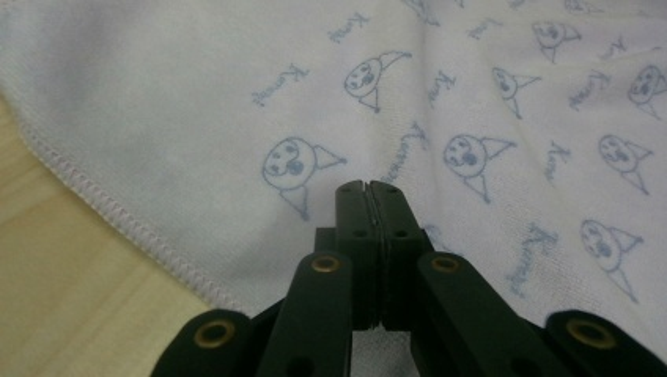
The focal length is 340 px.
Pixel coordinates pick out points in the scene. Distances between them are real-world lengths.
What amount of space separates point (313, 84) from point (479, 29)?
11.7cm

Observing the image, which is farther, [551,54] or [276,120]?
[551,54]

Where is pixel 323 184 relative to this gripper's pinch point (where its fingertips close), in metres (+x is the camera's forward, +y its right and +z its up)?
(0.002, -0.013, 0.009)

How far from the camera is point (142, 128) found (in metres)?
0.114

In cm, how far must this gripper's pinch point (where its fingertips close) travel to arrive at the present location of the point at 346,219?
2.8

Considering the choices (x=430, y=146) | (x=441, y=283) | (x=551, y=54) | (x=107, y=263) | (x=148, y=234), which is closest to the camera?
(x=441, y=283)

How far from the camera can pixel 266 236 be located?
9.9 centimetres

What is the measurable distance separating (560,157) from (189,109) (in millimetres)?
170

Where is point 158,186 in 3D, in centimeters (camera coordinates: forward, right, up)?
(10.3, -5.3, 0.1)

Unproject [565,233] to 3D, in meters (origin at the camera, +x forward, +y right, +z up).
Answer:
(0.135, 0.092, -0.018)

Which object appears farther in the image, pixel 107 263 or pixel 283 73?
pixel 283 73

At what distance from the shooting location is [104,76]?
0.122m

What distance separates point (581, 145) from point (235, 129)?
16.9 centimetres

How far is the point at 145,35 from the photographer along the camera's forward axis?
139mm

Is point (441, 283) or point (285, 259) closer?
point (441, 283)

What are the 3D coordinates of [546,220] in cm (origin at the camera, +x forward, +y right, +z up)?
(13.5, 8.5, -1.3)

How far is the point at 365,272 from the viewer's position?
80 millimetres

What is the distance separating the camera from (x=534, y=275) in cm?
11.8

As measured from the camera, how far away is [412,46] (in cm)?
17.1

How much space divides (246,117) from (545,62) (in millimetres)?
174

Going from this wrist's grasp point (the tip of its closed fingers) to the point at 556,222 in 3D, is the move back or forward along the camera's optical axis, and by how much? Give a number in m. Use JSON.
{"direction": "forward", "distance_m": 0.023}

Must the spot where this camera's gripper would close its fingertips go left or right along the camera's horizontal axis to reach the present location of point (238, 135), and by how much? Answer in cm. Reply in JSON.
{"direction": "left", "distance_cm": 4.3}

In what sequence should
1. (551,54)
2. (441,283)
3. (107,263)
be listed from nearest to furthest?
(441,283)
(107,263)
(551,54)

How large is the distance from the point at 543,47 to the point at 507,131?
77mm

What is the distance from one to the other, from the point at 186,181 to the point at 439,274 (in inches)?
3.11

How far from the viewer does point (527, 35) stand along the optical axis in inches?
7.98

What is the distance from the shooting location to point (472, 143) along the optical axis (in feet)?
0.499
